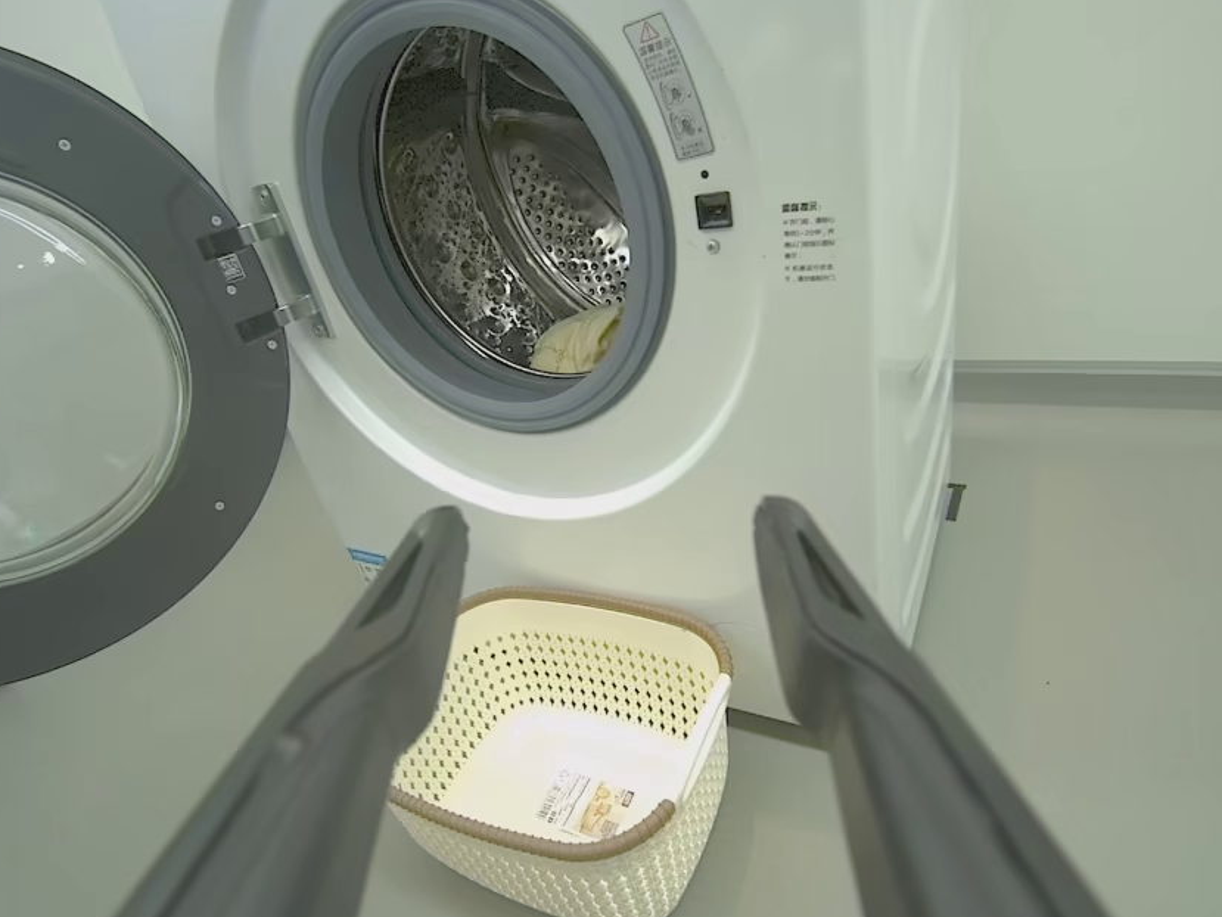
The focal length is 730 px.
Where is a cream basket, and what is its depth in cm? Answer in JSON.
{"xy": [559, 780], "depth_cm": 64.8}
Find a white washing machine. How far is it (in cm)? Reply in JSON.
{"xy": [696, 83], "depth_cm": 40.3}
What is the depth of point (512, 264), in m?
0.803
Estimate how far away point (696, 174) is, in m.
0.431
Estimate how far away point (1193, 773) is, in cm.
54.1
